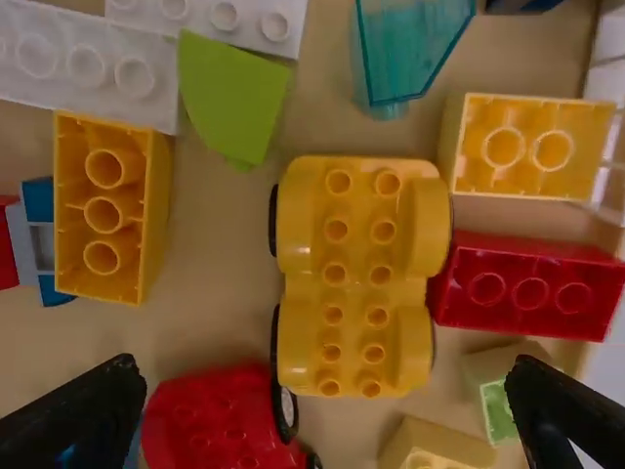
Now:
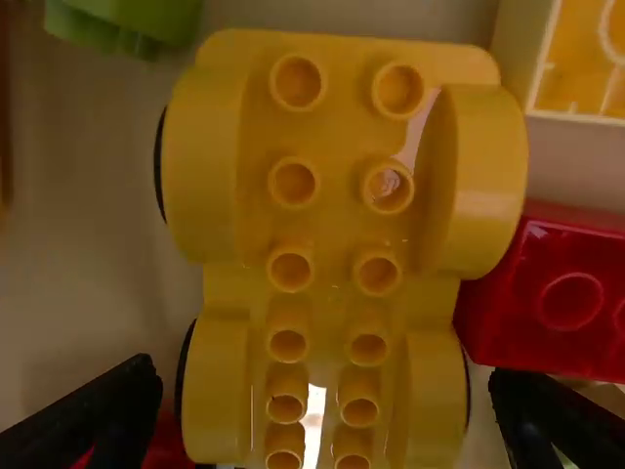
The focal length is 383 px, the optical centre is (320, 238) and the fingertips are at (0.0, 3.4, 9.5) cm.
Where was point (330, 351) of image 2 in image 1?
[356, 319]
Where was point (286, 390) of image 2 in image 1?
[332, 342]
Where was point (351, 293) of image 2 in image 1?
[366, 286]
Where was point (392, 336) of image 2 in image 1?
[389, 310]
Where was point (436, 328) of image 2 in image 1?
[413, 304]
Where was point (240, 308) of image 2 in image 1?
[305, 296]
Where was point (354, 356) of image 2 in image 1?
[369, 321]
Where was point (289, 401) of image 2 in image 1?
[333, 349]
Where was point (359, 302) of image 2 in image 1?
[371, 291]
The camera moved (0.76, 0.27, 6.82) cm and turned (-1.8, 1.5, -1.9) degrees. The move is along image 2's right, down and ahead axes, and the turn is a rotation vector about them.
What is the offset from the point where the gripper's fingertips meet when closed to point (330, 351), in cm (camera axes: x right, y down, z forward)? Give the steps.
In image 1: (356, 319)
Lens distortion: small
Corrected for the turn = (356, 319) rotated by (1.8, -1.5, 1.9) degrees = (343, 307)
Shift in y = 307 − 351 = -44 px
Pixels from centre = 307 − 238 = 69 px
Depth = (focal length × move down − pixels from centre × move ahead) / shift = (383 × 0.27 − 69 × 6.82) / (-44) = (103.41 − 470.58) / (-44) = -367.17 / (-44) = 8.3 cm
Right of the camera = (x − centre x) × depth / focal length = (330 − 320) × 8.3 / 383 = 0.2 cm
Down from the camera = (y − centre y) × depth / focal length = (351 − 238) × 8.3 / 383 = 2.4 cm
Offset = (right, down, depth) − fingertips = (0.2, 2.4, 8.3) − (0.0, 3.4, 9.5) = (0.2, -1.0, -1.2) cm
Between the fingers? maybe
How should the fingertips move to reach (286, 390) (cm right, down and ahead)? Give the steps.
In image 1: (332, 342)
Lens distortion: small
Corrected for the turn = (332, 342) rotated by (1.8, -1.5, 1.9) degrees = (319, 329)
Shift in y = 329 − 390 = -61 px
Pixels from centre = 329 − 238 = 91 px
Depth = (focal length × move down − pixels from centre × move ahead) / shift = (383 × 0.27 − 91 × 6.82) / (-61) = (103.41 − 620.62) / (-61) = -517.21 / (-61) = 8.5 cm
Right of the camera = (x − centre x) × depth / focal length = (286 − 320) × 8.5 / 383 = -0.8 cm
Down from the camera = (y − centre y) × depth / focal length = (390 − 238) × 8.5 / 383 = 3.4 cm
Offset = (right, down, depth) − fingertips = (-0.8, 3.4, 8.5) − (0.0, 3.4, 9.5) = (-0.8, 0.0, -1.0) cm
Between the fingers? yes
